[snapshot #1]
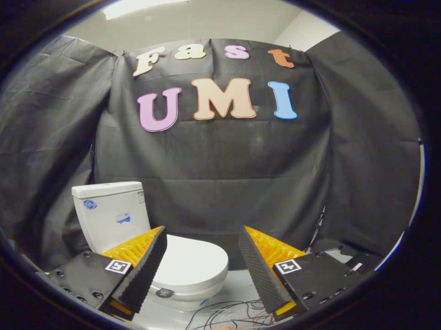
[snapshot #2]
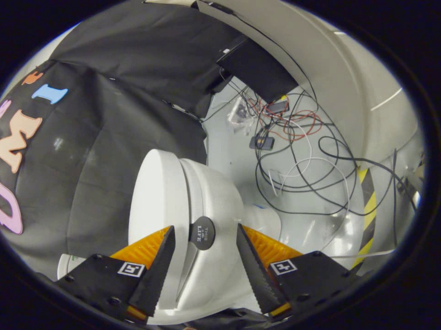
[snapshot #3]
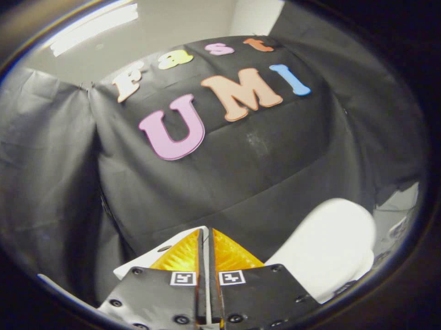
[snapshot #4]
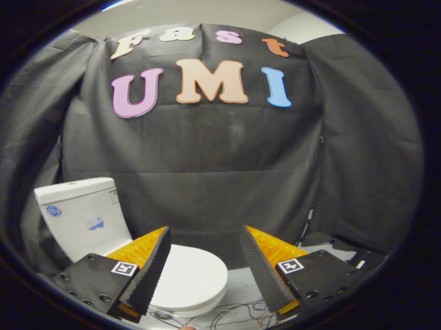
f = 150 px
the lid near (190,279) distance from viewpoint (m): 0.27
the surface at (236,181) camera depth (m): 0.73
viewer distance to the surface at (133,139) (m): 0.60
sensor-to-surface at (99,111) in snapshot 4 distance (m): 0.54
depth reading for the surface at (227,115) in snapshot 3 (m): 0.62
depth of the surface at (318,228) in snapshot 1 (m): 0.78
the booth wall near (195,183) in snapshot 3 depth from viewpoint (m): 0.61
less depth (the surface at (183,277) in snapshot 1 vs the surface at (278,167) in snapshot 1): surface at (183,277) in snapshot 1
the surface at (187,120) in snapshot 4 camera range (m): 0.63
